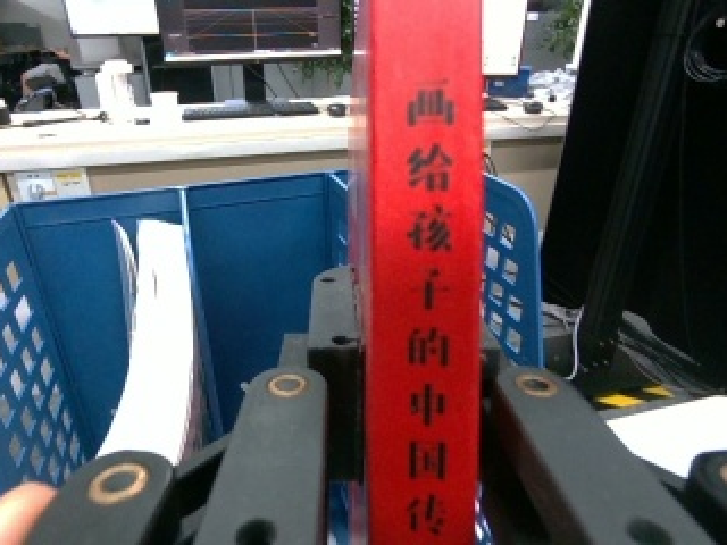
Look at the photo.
<question>Which has the larger distance to the camera, point <239, 321> or point <716, 123>?</question>
<answer>Point <716, 123>.</answer>
<question>How far off is the blue file holder at <32, 307> from whoever took this picture?</question>
<answer>9.4 inches.</answer>
<question>Give me the depth of point <153, 228>.</question>
<answer>9.5 inches.</answer>
